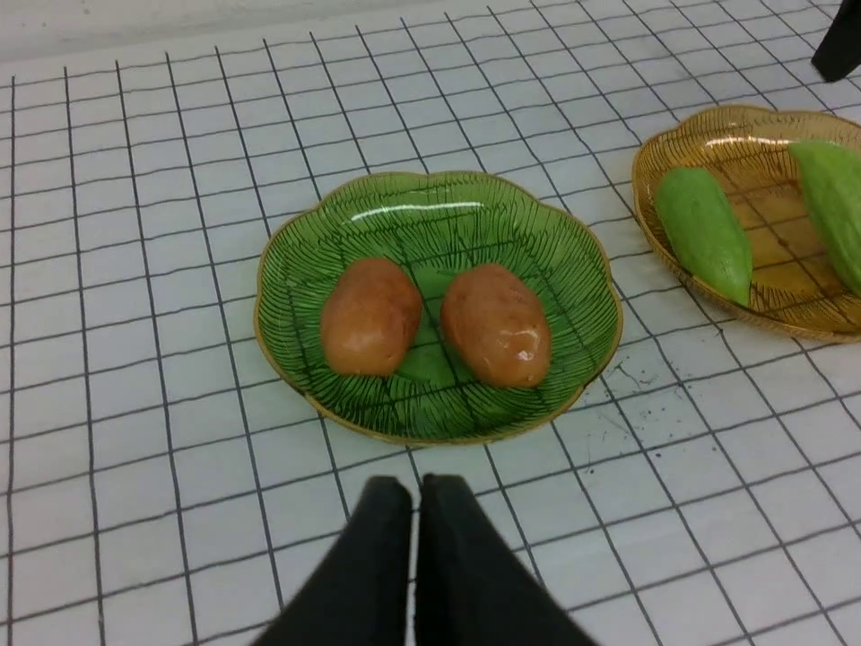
Does the green plate located at (x=445, y=222) stretch wider than 10cm? (Y/N)
=> Y
How far is the amber plate located at (x=732, y=140) away from the green plate located at (x=445, y=222)? A rough figure will do.
=> 26cm
